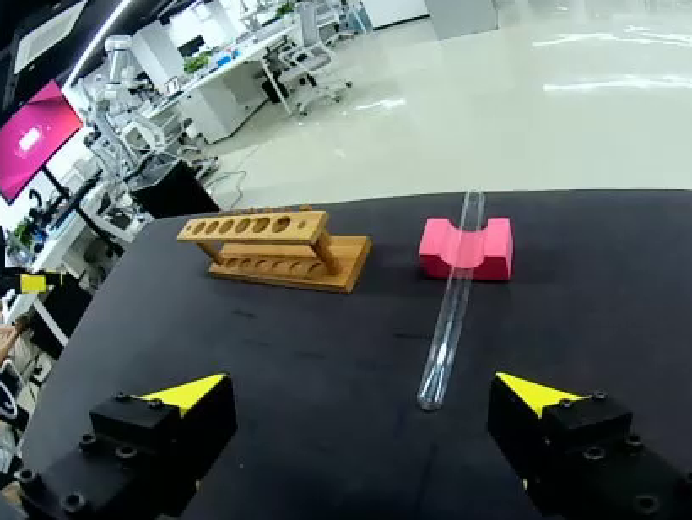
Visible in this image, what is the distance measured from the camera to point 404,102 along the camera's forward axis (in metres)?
2.494

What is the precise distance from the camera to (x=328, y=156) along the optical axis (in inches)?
93.65

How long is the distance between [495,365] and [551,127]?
76.86 inches

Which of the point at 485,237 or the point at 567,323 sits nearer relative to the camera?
the point at 567,323

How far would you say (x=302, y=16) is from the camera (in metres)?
2.805

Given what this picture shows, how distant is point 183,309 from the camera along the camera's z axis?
0.477 meters

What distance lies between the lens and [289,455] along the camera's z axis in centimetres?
27.3

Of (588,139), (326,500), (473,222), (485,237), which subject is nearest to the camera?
(326,500)

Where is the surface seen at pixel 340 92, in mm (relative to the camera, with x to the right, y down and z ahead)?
(-76, -1597, 3138)

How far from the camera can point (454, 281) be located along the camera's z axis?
0.317 meters

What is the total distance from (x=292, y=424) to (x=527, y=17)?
430.1 centimetres

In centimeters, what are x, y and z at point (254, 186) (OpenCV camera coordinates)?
(-68.4, -53.9, 254.5)

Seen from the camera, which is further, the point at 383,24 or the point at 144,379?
the point at 383,24

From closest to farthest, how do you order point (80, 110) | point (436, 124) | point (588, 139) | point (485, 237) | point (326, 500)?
point (326, 500) < point (485, 237) < point (588, 139) < point (436, 124) < point (80, 110)

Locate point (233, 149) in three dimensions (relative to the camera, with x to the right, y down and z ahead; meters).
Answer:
(-1.135, -1.098, 3.336)

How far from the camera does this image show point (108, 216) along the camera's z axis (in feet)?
7.124

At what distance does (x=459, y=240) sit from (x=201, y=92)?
12.703ft

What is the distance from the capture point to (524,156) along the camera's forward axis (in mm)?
1618

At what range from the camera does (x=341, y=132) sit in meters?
2.550

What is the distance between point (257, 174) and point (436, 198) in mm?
2462

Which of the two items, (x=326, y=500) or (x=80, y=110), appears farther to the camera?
(x=80, y=110)

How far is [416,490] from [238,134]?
3951mm

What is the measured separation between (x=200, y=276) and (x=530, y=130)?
1.902m
